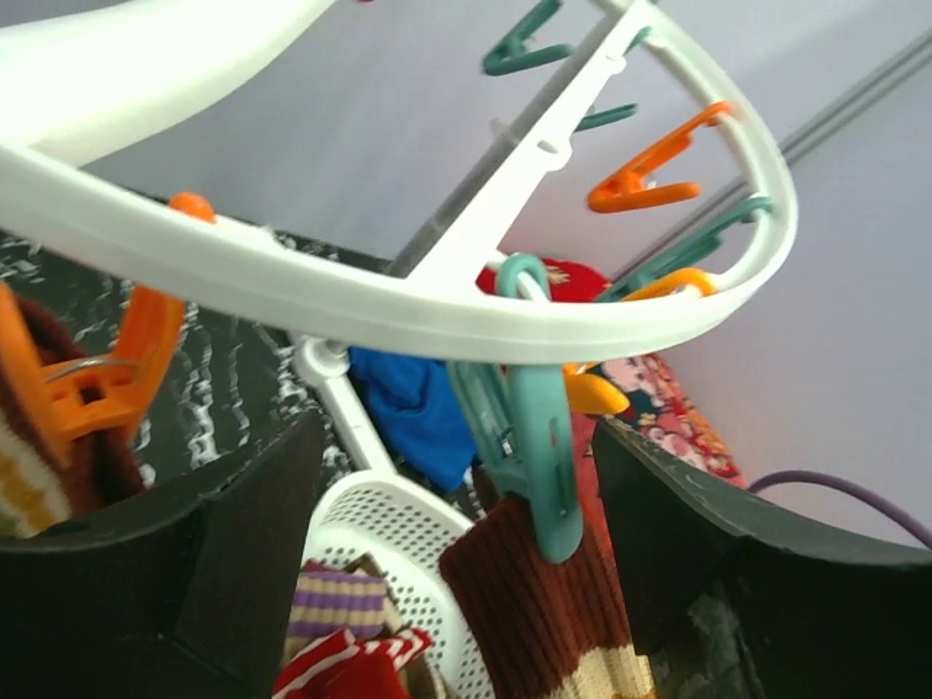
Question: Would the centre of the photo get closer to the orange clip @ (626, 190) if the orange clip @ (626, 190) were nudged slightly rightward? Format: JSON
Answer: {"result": "no"}

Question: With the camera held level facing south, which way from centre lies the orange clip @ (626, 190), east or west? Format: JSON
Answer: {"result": "west"}

